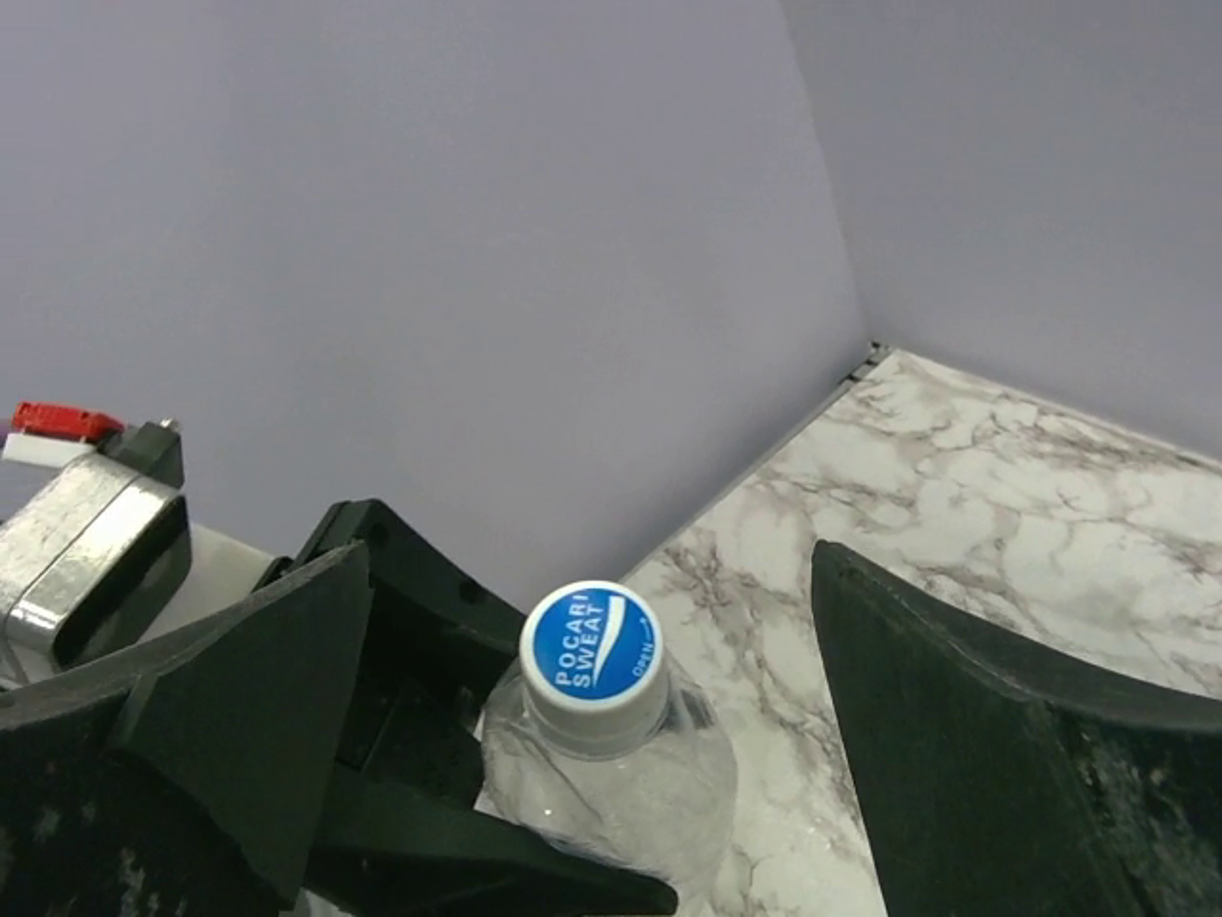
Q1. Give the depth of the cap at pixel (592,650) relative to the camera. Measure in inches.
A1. 5.8 inches

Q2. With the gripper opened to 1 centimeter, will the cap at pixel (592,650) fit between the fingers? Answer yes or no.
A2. no

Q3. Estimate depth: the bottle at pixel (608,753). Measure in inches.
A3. 6.2 inches

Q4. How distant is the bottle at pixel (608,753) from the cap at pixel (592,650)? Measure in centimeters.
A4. 2.7 centimeters

